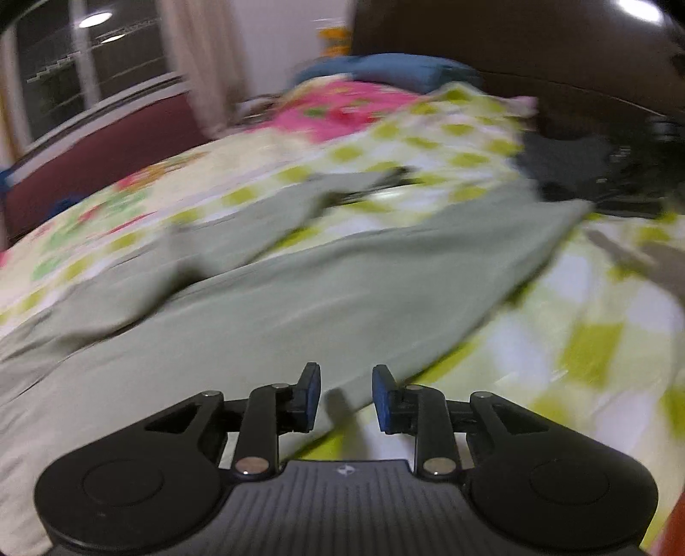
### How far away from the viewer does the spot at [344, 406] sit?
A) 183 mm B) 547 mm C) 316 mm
A) 183 mm

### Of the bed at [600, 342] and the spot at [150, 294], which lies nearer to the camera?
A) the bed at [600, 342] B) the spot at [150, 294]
A) the bed at [600, 342]

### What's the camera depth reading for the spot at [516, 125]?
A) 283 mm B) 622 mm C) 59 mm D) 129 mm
B) 622 mm

